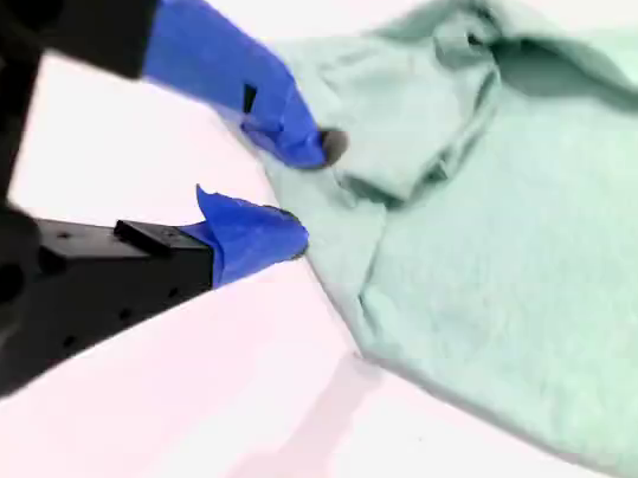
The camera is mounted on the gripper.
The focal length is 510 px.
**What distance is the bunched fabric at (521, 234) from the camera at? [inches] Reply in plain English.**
From the lens, the bunched fabric at (521, 234) is about 7.7 inches away.

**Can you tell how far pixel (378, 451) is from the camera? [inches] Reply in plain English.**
Pixel (378, 451) sits 6.2 inches from the camera.

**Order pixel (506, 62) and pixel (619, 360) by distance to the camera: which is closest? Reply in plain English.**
The nearer to the camera, of pixel (506, 62) and pixel (619, 360), is pixel (619, 360).

